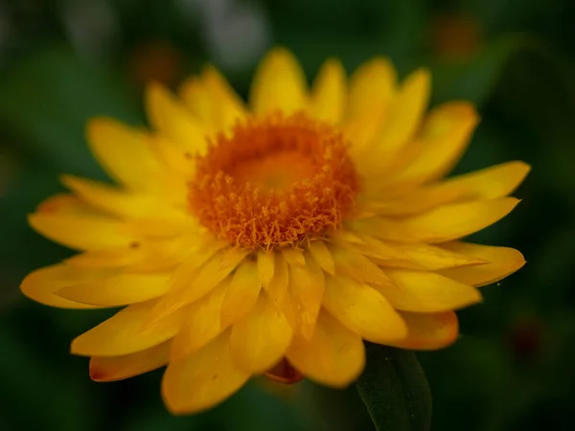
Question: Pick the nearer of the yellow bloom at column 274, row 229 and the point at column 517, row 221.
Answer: the yellow bloom at column 274, row 229

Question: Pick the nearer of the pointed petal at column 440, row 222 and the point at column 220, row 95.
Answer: the pointed petal at column 440, row 222

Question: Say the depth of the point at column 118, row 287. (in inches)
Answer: ~4.8in

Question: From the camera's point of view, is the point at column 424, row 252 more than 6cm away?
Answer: yes

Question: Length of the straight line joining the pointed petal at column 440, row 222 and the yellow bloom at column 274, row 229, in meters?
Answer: ~0.019m

